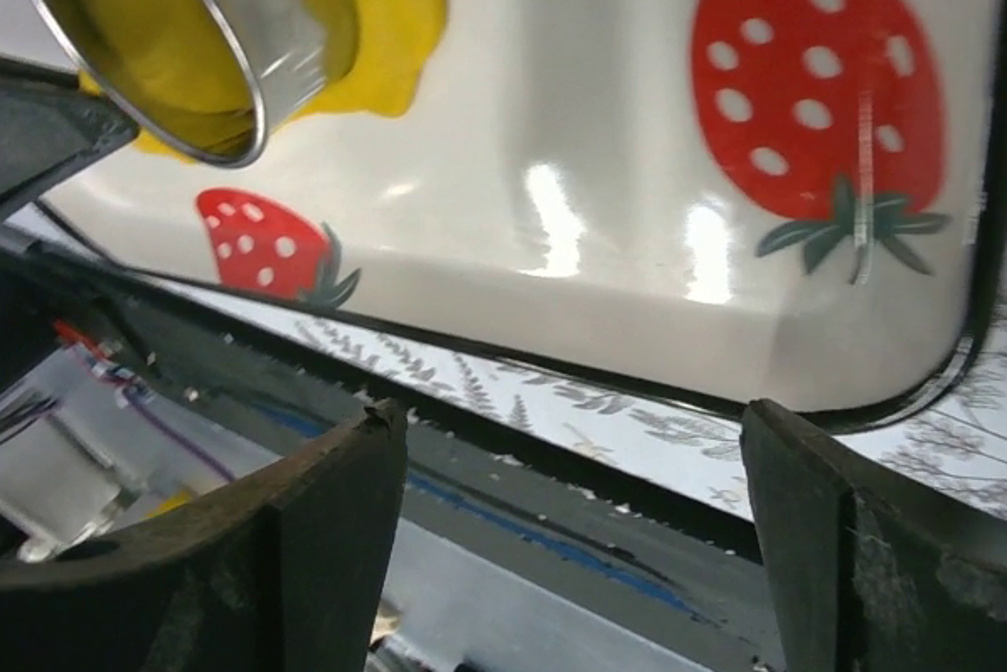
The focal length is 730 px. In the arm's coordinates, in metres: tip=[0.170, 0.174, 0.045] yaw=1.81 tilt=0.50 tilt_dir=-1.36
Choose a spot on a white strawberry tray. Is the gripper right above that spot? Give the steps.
White strawberry tray: at (662, 197)
Going straight down, the gripper lands at: (657, 285)
Error right in the image ≈ -0.001 m
Error up in the image ≈ 0.027 m
Image right, in the arm's axes = (cos(yaw), sin(yaw)) = (cos(1.81), sin(1.81)) = (-0.237, 0.972)
Image up, in the arm's axes = (-sin(yaw), cos(yaw)) = (-0.972, -0.237)
Move = error right × image right + error up × image up = -0.001 × (-0.237, 0.972) + 0.027 × (-0.972, -0.237) = (-0.026, -0.007) m
New position = tip + move = (0.170, 0.174) + (-0.026, -0.007) = (0.144, 0.167) m
Length of the move = √((-0.026)² + (-0.007)²) = 0.027 m
Lined up (within 0.02 m)? 0.027 ≥ 0.02, so no
